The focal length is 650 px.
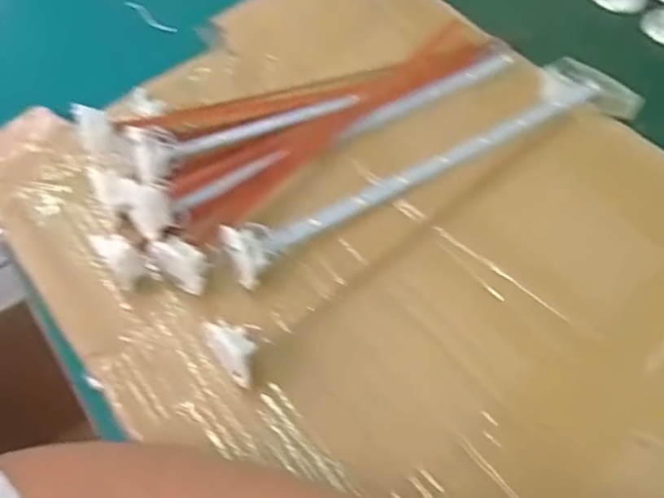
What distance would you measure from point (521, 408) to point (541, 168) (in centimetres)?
16.4

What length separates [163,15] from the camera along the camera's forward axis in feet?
3.130

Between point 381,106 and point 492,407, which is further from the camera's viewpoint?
point 381,106

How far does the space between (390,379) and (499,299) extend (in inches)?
3.07

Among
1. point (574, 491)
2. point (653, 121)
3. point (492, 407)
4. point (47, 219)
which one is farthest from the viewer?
point (653, 121)

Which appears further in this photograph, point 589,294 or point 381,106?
point 381,106

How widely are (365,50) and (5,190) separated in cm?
27.1

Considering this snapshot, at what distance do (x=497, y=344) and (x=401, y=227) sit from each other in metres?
0.095

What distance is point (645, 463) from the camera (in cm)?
32.2

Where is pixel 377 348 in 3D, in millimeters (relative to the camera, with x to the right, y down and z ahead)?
(26, 57, 370)

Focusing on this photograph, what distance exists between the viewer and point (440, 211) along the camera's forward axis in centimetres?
41.6

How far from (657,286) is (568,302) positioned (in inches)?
2.05

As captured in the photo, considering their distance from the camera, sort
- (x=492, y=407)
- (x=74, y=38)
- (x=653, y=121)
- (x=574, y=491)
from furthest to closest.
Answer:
(x=74, y=38), (x=653, y=121), (x=492, y=407), (x=574, y=491)

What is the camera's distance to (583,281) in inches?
14.75

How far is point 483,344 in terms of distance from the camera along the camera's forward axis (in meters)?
0.363

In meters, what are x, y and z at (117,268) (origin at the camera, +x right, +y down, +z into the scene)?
(-0.122, 0.011, 0.372)

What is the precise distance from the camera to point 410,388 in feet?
1.171

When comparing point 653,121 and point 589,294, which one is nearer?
point 589,294

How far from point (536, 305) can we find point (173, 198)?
22.2cm

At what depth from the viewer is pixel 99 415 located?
35.6 cm

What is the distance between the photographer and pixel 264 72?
1.570ft

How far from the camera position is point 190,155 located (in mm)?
408

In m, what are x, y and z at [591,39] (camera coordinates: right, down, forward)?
(0.210, -0.170, 0.528)
